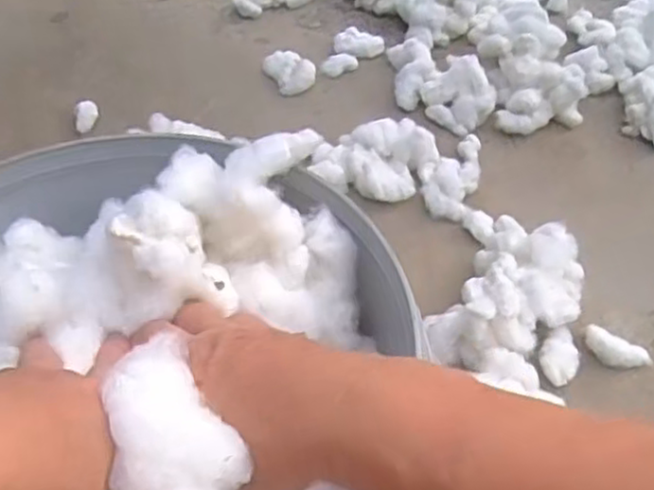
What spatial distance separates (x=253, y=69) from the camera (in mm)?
1183

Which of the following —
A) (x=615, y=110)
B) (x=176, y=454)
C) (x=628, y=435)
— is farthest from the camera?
(x=615, y=110)

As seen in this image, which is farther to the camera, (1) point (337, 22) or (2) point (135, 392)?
(1) point (337, 22)

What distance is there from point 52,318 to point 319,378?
16.2cm

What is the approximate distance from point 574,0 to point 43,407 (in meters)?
1.40

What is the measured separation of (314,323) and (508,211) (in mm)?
594

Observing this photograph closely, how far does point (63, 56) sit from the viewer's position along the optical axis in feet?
4.03

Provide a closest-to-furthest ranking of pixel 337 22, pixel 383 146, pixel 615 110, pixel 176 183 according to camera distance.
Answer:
pixel 176 183, pixel 383 146, pixel 615 110, pixel 337 22

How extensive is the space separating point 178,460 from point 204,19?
1201 millimetres

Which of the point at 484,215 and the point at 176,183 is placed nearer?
the point at 176,183

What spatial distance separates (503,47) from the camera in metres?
1.11

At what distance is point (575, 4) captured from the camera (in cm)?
138.5

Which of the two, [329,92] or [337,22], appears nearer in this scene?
[329,92]

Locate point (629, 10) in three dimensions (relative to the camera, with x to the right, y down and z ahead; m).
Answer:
(0.518, -0.401, 1.236)

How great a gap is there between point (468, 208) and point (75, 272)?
25.21 inches

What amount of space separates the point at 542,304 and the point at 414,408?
567mm

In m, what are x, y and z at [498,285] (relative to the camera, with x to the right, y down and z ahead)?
(0.183, 0.043, 0.770)

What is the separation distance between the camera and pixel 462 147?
1018 mm

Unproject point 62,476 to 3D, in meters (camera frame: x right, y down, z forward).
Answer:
(-0.080, 0.070, 0.214)

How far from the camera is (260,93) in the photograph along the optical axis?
1.14 m

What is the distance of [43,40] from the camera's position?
1.27 metres

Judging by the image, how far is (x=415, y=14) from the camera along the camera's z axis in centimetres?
120.8

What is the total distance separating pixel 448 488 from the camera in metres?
0.21
